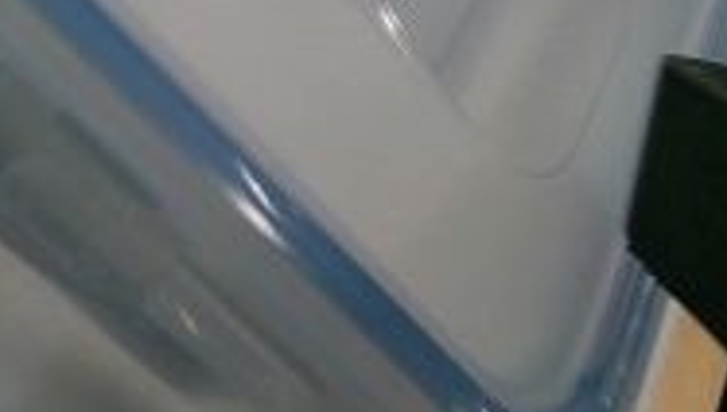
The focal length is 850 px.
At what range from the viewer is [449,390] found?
9.4 cm

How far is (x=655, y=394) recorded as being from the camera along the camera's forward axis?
0.644ft

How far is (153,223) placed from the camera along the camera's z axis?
0.083 metres

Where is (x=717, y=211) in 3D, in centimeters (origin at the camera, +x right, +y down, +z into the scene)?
(3.6, 0.0, 9.7)

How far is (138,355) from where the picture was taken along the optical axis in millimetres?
135

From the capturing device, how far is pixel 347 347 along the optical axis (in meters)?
0.089

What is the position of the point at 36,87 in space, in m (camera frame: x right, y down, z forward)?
(-0.031, -0.011, 0.076)

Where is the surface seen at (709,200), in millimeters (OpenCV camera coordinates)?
(36, -1, 97)

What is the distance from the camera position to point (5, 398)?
0.412 feet

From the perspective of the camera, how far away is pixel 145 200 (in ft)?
0.268

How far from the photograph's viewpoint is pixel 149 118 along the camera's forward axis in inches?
3.02

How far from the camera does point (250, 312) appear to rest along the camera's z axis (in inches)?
3.48
